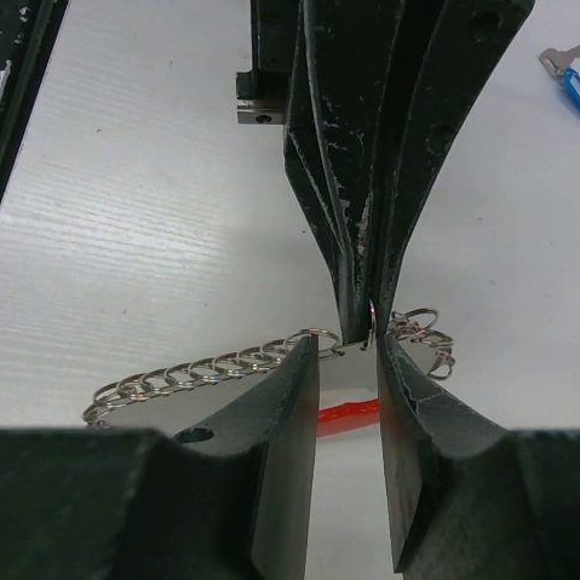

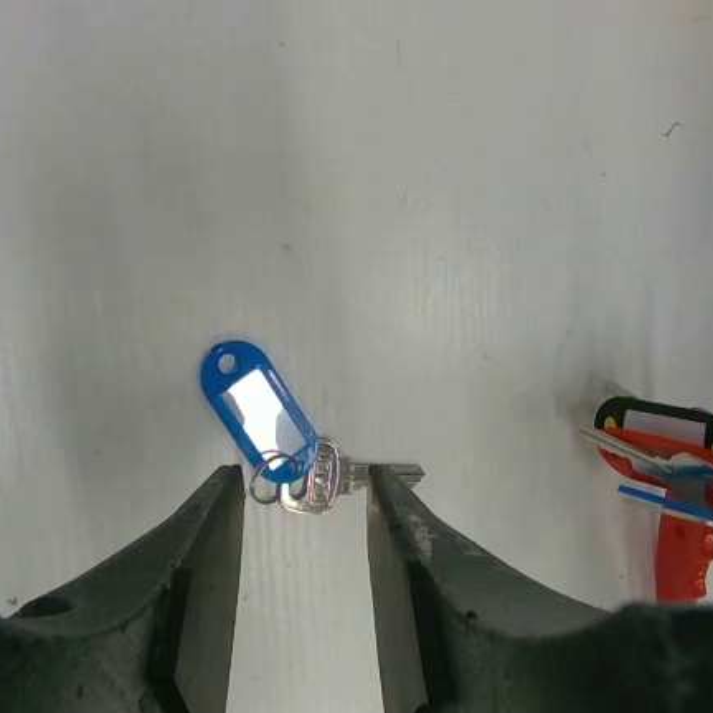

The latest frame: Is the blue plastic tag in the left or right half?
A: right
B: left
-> B
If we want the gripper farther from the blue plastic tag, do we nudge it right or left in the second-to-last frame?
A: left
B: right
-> A
